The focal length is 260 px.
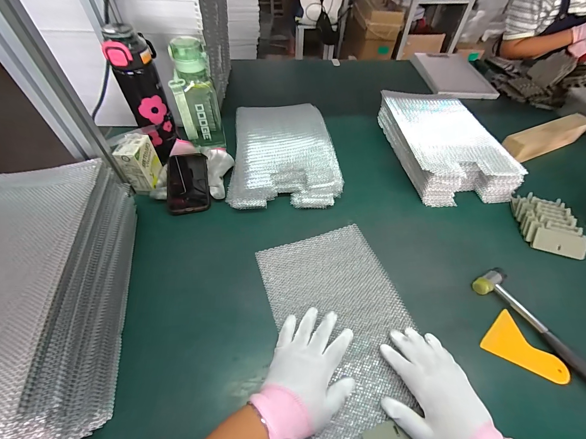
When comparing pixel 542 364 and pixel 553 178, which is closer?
pixel 542 364

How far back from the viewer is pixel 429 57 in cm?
100.0

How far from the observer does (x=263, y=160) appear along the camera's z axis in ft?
1.762

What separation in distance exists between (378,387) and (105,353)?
364 mm

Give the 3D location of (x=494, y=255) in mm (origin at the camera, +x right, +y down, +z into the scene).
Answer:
(374, 67, 480)

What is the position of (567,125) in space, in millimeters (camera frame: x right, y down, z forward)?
(684, -236, 642)

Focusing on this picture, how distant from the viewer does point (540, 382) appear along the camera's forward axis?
0.356 meters

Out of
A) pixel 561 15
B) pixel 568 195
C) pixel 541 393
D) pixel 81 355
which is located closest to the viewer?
pixel 81 355

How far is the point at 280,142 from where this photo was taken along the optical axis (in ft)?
1.861

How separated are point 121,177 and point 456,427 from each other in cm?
64.1

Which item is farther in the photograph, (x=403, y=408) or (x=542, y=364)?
(x=542, y=364)

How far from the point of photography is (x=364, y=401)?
334 millimetres

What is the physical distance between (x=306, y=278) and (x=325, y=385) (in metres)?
0.163

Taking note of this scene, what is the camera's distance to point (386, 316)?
1.328 feet

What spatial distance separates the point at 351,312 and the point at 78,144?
518mm

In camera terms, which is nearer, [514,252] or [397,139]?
[514,252]

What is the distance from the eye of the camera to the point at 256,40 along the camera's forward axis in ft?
6.943

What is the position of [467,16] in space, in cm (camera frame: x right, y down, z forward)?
(130.4, -152.1, 192.5)

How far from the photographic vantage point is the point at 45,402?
0.244 metres

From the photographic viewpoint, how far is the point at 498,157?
1.797ft

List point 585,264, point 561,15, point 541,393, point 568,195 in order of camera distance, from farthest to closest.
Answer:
point 561,15
point 568,195
point 585,264
point 541,393

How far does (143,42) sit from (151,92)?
0.081 meters

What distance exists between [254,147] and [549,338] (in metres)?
0.596
